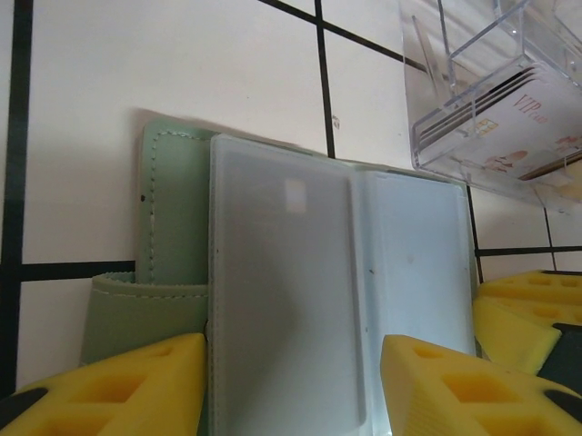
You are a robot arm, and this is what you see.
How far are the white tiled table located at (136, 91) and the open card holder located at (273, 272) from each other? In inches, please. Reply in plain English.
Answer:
My estimate is 2.6 inches.
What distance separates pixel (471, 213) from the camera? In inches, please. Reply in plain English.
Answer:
7.7 inches.
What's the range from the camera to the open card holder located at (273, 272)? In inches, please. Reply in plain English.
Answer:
The depth is 4.1 inches.
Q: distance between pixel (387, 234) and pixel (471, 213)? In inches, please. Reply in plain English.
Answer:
Close to 3.3 inches.
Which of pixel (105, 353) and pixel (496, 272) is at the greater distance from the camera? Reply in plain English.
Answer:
Probably pixel (496, 272).
